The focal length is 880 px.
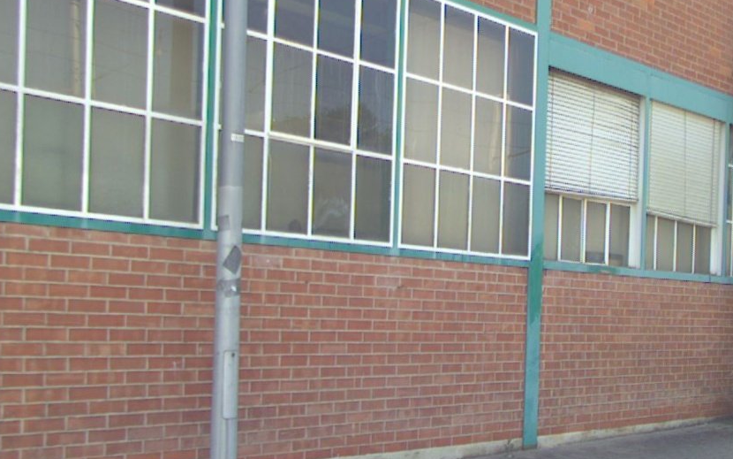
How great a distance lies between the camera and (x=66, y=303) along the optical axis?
5.13m

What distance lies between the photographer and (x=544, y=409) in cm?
783

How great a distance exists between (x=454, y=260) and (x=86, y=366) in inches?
124

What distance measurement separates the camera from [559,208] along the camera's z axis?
829 centimetres

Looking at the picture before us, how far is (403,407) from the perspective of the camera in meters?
6.75

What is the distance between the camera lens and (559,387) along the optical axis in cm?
797

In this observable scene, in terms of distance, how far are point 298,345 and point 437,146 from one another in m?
2.23

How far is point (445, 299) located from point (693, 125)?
4226 mm

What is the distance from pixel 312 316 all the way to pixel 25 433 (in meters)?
2.10

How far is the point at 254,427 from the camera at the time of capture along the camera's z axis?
19.3 feet

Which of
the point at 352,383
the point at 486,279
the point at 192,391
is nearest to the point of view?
the point at 192,391

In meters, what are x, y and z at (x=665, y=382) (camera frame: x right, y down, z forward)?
(3.15, 1.55, 9.09)

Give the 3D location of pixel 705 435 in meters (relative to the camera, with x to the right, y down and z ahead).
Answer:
(3.46, 2.02, 8.78)

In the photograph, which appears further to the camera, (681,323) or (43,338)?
(681,323)

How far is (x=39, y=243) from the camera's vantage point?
5044 mm

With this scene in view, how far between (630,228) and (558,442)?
7.90ft

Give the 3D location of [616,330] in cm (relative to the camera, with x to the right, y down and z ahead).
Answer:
(247, 95, 855)

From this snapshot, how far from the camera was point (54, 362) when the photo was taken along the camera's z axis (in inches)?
200

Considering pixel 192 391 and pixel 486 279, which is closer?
pixel 192 391

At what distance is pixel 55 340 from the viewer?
5.06 metres

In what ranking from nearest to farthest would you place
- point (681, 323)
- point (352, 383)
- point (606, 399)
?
point (352, 383) < point (606, 399) < point (681, 323)

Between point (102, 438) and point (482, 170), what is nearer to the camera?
point (102, 438)

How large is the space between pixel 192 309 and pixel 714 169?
6.69 metres
